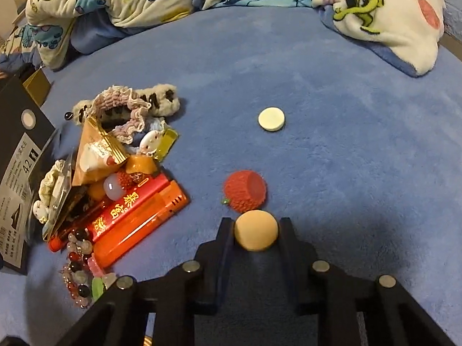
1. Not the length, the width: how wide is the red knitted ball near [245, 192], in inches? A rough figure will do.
About 1in.
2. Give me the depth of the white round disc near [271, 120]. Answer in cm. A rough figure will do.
About 16cm.
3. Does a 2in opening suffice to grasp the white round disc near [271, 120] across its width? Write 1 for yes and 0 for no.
1
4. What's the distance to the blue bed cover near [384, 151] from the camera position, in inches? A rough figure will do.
About 5in.
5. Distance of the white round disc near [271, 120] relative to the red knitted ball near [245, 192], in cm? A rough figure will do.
About 6cm.
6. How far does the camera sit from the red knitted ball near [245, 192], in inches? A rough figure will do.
About 5in.
